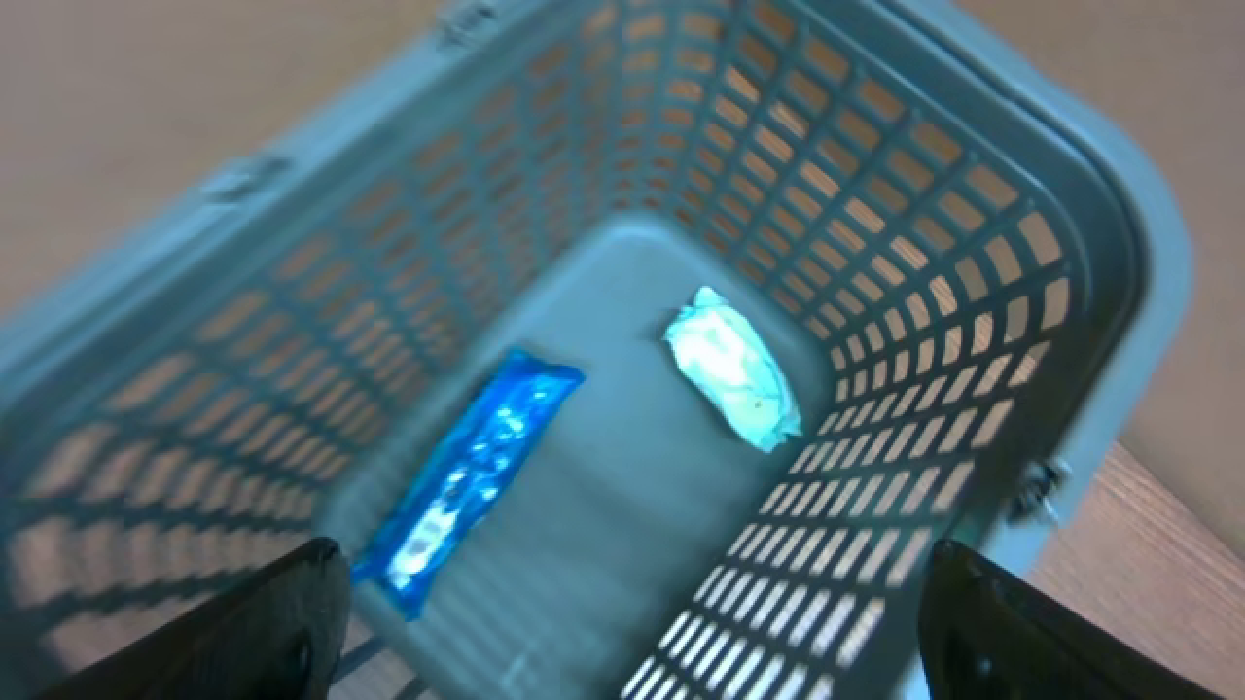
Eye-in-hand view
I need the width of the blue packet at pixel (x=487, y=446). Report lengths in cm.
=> About 5.1 centimetres
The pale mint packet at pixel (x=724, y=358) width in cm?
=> About 5.5 centimetres
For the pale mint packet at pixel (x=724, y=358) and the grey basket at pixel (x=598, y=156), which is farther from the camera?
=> The pale mint packet
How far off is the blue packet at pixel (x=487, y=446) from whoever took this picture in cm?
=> About 41.4 centimetres
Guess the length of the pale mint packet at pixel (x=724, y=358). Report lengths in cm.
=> About 12.4 centimetres
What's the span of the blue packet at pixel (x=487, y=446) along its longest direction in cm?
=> About 17.5 centimetres
